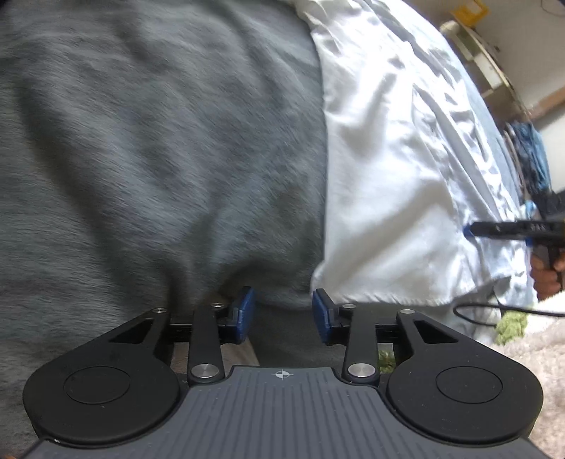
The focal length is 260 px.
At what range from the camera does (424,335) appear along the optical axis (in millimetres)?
82

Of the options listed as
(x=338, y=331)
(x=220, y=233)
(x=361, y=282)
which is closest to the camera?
(x=338, y=331)

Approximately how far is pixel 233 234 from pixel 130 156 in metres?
0.08

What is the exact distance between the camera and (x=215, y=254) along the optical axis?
5.72 inches

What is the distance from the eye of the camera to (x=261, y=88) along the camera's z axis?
0.20 meters

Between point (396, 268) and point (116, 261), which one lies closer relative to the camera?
point (116, 261)

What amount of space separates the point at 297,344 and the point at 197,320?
94 millimetres

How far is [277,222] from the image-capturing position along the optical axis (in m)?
0.17

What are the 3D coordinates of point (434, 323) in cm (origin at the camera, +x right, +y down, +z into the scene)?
(5.5, 3.4, 8.2)

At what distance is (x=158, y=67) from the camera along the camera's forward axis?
15.4cm

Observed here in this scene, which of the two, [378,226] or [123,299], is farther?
[378,226]

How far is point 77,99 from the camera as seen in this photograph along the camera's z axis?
117 millimetres

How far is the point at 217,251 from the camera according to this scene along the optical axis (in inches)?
5.77

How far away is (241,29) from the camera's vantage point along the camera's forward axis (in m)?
0.20

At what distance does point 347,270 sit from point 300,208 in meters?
0.06

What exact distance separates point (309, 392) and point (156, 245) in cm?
10.7

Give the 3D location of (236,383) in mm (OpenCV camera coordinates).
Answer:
(-12, 38, 57)

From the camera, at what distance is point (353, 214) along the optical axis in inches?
7.64

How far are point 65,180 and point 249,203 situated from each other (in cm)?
11.6

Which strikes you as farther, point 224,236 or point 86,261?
point 224,236

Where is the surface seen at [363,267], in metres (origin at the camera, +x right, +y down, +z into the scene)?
(0.059, 0.026, 0.189)

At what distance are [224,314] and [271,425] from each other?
0.06 metres

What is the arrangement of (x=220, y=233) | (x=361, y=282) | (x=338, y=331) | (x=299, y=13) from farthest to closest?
1. (x=299, y=13)
2. (x=361, y=282)
3. (x=220, y=233)
4. (x=338, y=331)
